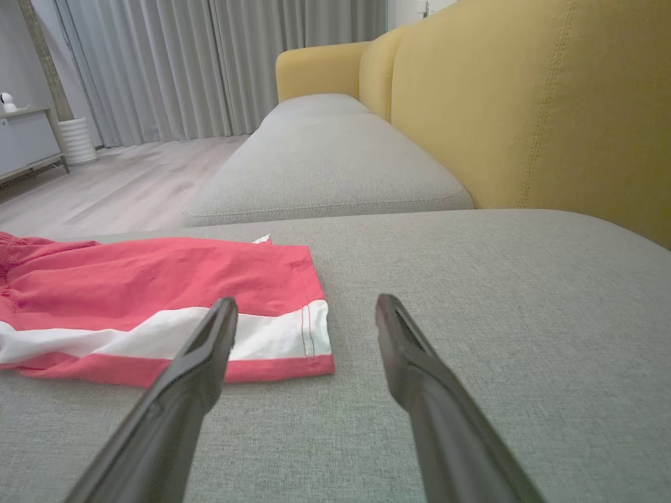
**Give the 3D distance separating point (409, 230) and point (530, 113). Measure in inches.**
~12.0 in.

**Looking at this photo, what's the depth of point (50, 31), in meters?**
~2.882 m.

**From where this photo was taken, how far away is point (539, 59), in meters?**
~0.516 m.

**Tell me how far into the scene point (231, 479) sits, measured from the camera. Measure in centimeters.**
~15.5 cm.

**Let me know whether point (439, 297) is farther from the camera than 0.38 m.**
No.

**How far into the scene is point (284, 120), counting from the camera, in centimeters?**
~141.7 cm.

